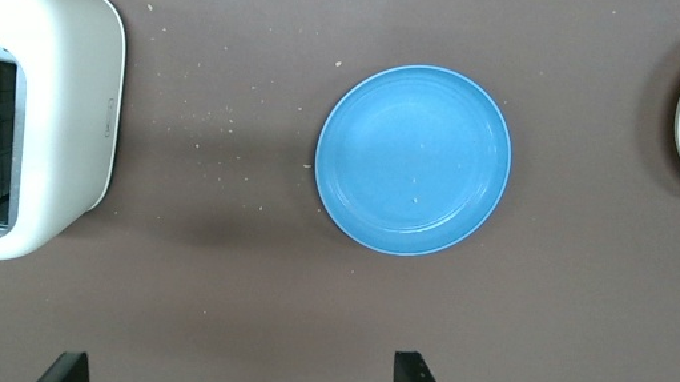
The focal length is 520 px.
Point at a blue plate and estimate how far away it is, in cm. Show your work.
Location: (414, 145)
Edge pixels: (316, 160), (510, 160)
Apparent size = 510 - 316 = 194 px
Real size ≈ 19.8 cm
Distance = focal length · real size / apparent size = 520 · 19.8 / 194 = 53.1 cm
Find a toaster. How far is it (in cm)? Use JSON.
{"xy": [33, 41], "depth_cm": 36.4}
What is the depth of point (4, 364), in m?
0.609
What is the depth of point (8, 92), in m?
0.418
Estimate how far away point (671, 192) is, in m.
0.551
